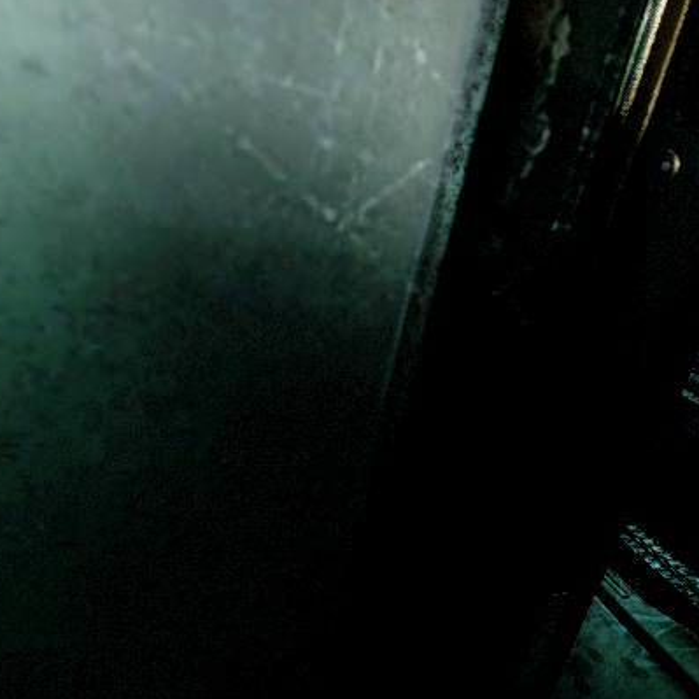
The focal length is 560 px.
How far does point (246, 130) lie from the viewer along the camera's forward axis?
482 mm

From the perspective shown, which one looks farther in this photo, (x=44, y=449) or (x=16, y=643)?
(x=16, y=643)

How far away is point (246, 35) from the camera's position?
1.49 feet

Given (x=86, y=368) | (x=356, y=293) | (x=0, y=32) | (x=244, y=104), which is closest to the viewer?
(x=0, y=32)

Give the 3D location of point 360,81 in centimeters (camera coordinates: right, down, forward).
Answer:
(1, -24, 50)

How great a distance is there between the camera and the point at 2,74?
1.37 ft

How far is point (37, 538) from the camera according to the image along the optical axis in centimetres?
56

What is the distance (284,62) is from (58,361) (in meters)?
0.32

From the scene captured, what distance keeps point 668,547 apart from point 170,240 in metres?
4.75

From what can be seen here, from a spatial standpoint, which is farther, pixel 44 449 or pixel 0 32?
pixel 44 449

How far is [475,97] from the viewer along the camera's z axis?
0.54m

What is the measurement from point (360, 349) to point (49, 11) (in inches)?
14.8

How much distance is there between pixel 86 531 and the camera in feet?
1.89

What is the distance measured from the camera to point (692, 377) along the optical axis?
363 inches

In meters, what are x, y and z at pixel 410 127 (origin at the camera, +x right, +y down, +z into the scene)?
(0.06, -0.21, 0.53)

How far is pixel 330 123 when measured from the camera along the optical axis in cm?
50

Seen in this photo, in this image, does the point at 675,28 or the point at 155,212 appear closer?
the point at 155,212

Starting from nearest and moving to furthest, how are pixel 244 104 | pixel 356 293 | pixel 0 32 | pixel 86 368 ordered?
pixel 0 32
pixel 244 104
pixel 86 368
pixel 356 293

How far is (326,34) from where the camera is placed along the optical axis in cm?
47

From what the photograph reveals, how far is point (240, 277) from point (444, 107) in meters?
0.25

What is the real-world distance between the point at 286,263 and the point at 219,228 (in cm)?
7

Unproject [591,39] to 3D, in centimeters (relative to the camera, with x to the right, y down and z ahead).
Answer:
(25, -32, 56)

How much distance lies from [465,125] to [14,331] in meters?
0.44
